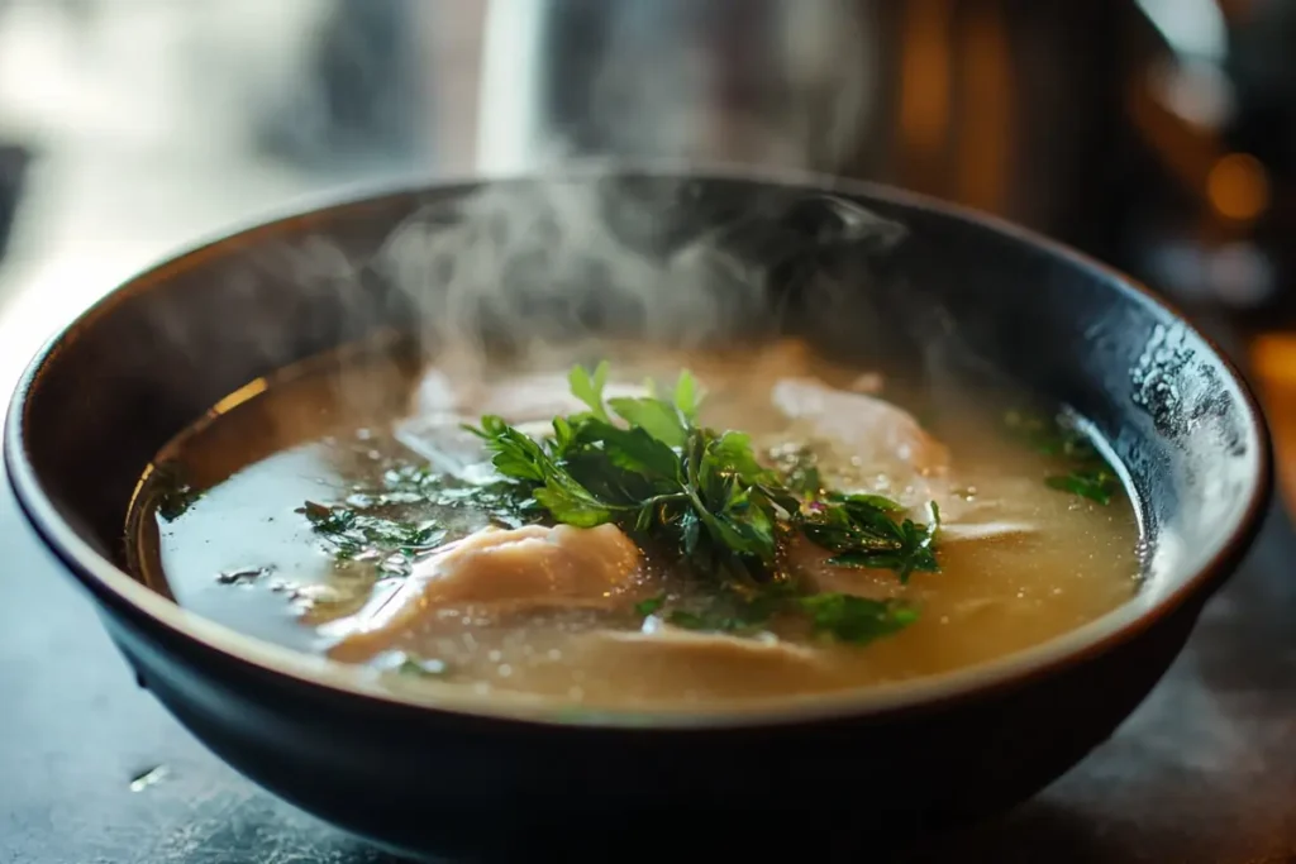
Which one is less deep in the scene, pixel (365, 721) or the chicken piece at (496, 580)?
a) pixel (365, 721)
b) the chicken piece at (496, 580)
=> a
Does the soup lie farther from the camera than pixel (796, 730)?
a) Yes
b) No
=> a
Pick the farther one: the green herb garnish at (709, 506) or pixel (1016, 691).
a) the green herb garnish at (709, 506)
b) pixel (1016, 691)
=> a
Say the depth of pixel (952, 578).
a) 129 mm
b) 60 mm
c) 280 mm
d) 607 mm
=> c
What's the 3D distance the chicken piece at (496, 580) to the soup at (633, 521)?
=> 24 mm
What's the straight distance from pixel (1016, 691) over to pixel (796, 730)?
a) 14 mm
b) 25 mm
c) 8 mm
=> b
